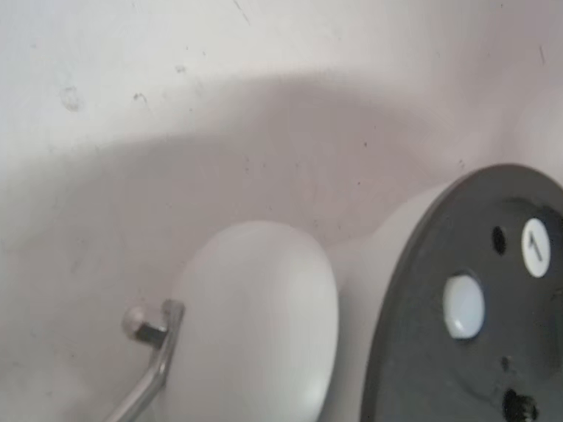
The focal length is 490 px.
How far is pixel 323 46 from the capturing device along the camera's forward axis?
16.9cm

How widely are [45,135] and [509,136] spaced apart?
0.692ft

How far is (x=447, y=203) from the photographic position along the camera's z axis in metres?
0.104

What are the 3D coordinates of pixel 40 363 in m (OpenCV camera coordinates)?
(-0.049, 0.029, 0.094)

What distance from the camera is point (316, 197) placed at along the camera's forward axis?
0.509 ft

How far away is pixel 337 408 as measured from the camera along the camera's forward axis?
8.2 centimetres

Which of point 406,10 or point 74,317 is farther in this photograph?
point 406,10

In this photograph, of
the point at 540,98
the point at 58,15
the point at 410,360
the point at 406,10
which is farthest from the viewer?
the point at 540,98

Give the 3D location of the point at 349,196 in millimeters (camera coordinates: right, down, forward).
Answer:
(22, -3, 165)

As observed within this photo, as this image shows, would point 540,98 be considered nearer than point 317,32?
No

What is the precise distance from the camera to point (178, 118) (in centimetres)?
12.7

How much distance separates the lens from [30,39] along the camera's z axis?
107 millimetres

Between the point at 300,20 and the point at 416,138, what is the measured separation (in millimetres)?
62

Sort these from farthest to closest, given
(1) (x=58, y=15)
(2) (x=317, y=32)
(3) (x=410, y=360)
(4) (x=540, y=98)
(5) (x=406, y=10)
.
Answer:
(4) (x=540, y=98)
(5) (x=406, y=10)
(2) (x=317, y=32)
(1) (x=58, y=15)
(3) (x=410, y=360)

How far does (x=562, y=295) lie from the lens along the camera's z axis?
131mm

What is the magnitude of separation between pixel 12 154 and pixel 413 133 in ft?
0.462

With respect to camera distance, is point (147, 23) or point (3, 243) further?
point (147, 23)

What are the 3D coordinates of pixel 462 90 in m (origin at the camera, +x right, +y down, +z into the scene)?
(0.075, -0.045, 0.224)

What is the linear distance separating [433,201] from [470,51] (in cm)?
15.0

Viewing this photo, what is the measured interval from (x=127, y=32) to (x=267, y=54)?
4.4 centimetres

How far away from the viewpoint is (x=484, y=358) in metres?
0.104

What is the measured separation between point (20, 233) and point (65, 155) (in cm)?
1.9

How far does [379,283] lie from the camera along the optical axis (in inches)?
3.55
